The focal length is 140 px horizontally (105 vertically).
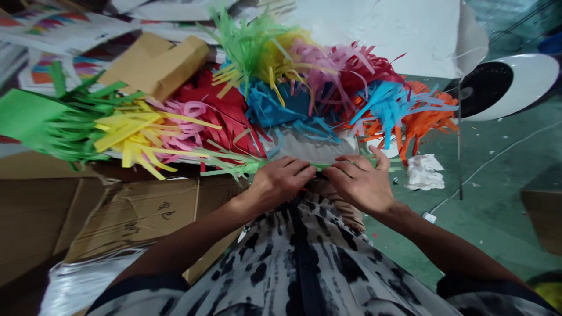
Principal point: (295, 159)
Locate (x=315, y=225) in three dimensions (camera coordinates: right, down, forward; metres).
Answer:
(0.053, 0.235, 0.367)

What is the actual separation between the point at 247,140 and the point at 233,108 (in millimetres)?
88

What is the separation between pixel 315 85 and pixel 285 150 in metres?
0.180

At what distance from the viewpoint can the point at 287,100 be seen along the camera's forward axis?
11.11 inches

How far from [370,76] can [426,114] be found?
0.464ft

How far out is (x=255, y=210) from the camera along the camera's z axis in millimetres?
221

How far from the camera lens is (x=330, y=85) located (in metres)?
0.274

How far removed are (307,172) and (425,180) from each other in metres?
0.225

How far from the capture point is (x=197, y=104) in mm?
257

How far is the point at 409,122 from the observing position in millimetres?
283

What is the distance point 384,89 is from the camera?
26.7 cm

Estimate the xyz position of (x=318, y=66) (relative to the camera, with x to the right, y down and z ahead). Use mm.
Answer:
(42, -218, 246)

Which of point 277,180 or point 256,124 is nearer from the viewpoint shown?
point 277,180

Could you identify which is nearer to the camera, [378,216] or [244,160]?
[378,216]

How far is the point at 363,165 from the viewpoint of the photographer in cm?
22.4

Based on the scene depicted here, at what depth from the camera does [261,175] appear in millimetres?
220

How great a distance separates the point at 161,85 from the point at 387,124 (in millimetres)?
434

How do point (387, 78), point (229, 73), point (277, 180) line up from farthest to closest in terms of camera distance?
point (229, 73), point (387, 78), point (277, 180)

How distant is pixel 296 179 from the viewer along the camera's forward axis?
21.3cm

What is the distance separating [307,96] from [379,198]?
28.2 centimetres

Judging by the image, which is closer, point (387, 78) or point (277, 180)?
point (277, 180)

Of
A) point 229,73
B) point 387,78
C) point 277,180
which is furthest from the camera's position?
point 229,73

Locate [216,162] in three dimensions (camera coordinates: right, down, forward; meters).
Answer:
(-0.161, 0.009, 0.282)
